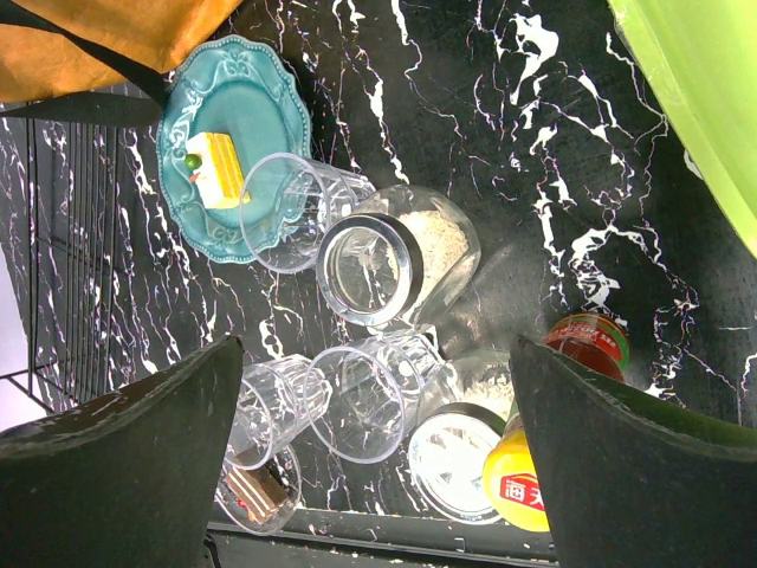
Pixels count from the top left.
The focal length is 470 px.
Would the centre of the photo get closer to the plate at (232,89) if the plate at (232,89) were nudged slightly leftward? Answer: no
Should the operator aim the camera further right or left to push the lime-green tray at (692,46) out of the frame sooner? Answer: left
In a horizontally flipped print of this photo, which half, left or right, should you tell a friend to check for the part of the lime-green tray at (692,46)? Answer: left
